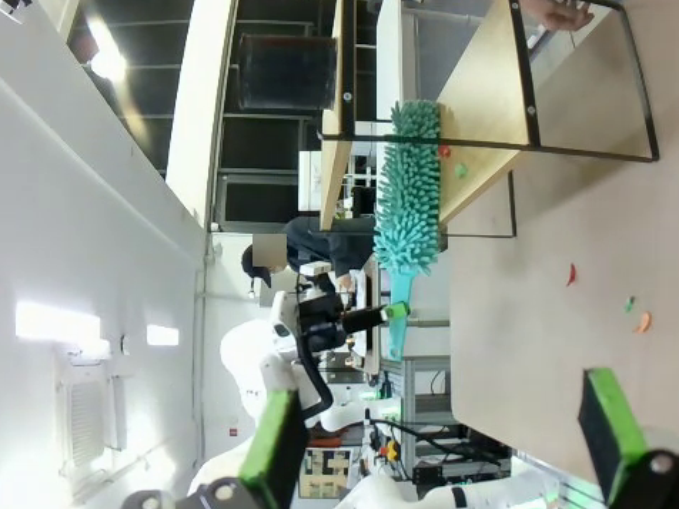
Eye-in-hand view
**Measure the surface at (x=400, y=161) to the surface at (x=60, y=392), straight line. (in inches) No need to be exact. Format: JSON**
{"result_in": 116}

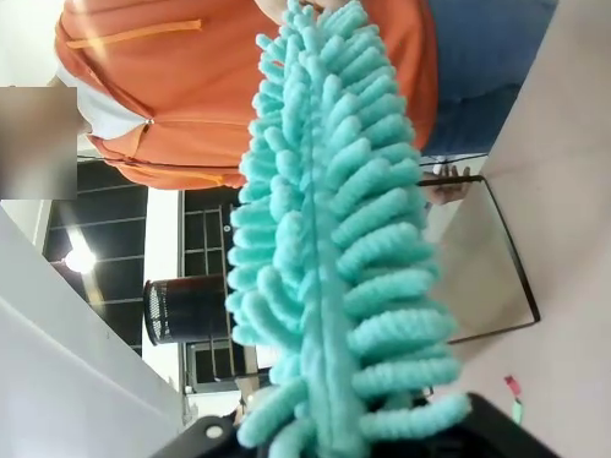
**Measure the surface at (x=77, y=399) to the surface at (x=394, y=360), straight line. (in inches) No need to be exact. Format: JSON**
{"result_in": 153}

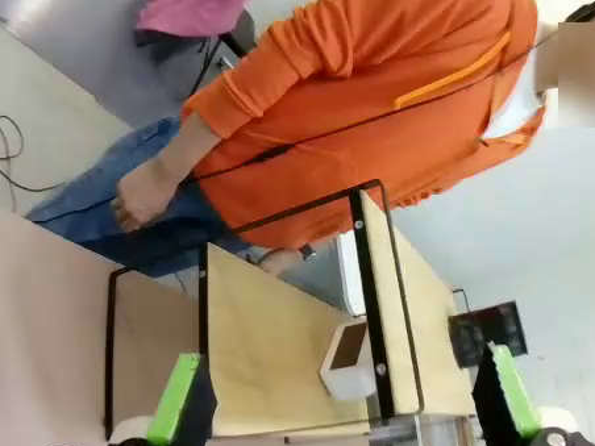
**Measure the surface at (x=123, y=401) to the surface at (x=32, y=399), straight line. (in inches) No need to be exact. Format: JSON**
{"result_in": 5}

